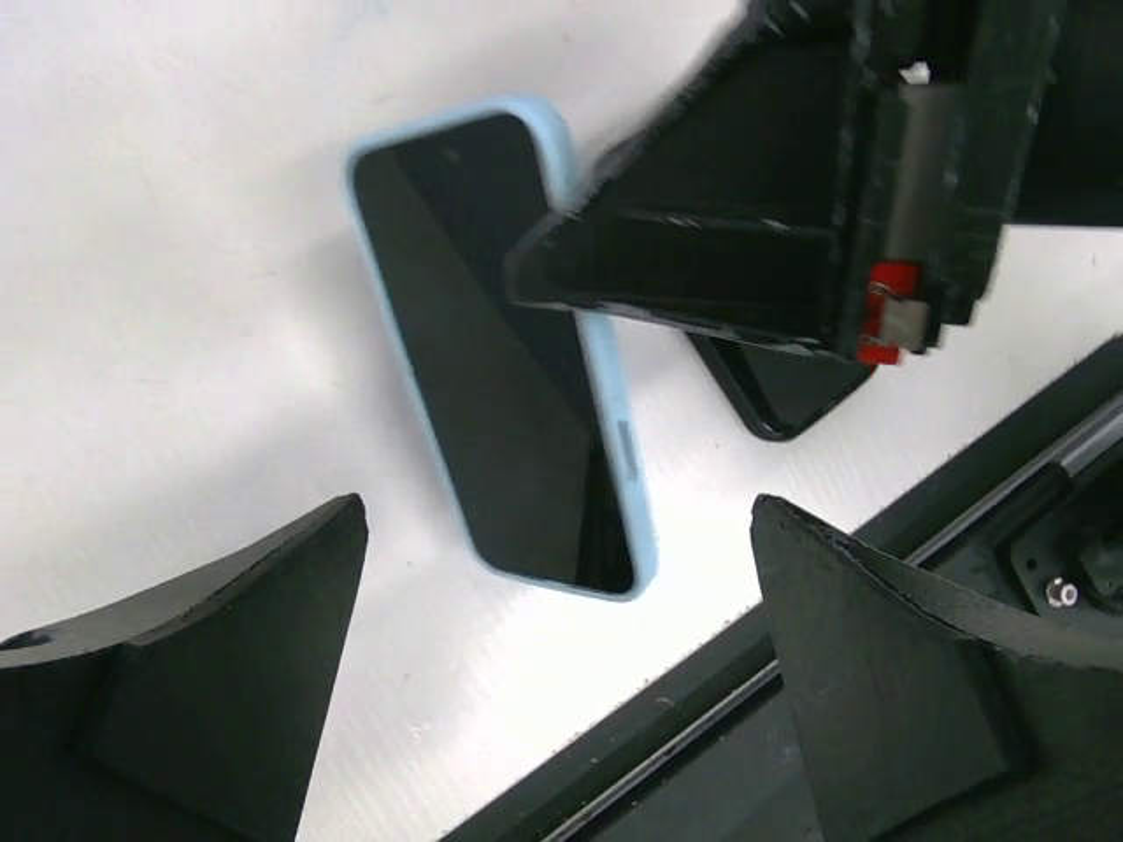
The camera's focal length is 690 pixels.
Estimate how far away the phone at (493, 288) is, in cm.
20.7
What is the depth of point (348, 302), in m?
0.272
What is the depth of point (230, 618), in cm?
8.9
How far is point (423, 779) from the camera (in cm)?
27.1
